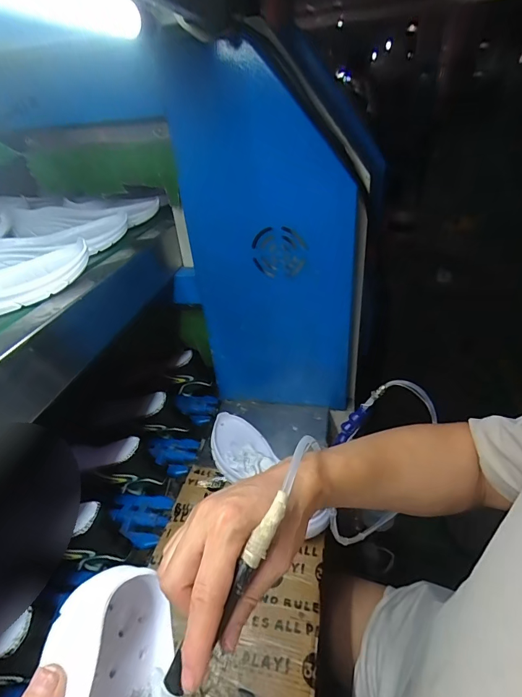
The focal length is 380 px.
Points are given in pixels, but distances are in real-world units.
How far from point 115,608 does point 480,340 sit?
3.154 ft

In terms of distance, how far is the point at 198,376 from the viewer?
932mm

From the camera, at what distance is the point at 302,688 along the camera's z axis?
43.1 cm

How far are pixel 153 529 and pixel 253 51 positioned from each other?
2.434 ft

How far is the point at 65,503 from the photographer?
2.156ft

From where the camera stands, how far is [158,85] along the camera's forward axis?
0.535 metres

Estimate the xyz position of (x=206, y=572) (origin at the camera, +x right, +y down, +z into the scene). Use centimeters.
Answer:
(-3.4, 14.1, 23.8)

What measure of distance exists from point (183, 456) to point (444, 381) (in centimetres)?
73.2

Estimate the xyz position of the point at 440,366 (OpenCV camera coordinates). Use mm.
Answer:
(480, 47, 1016)

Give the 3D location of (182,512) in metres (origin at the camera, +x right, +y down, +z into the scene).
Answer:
(-0.130, 0.271, 0.627)

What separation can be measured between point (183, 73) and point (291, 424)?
2.066ft

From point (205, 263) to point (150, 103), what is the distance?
25.4 centimetres

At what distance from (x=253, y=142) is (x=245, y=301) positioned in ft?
0.885

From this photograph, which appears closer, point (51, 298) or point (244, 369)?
point (51, 298)

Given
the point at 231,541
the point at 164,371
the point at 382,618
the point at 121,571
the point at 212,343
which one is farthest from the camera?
the point at 164,371

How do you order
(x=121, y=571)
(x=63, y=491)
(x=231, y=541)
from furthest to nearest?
1. (x=63, y=491)
2. (x=121, y=571)
3. (x=231, y=541)

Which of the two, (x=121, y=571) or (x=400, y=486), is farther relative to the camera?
(x=400, y=486)

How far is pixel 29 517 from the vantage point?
621 millimetres

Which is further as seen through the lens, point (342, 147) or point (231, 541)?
point (342, 147)

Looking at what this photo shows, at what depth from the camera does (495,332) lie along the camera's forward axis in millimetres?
930

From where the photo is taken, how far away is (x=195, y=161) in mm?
634

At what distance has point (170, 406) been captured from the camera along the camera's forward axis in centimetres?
80.7

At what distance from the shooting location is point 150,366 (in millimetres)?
906
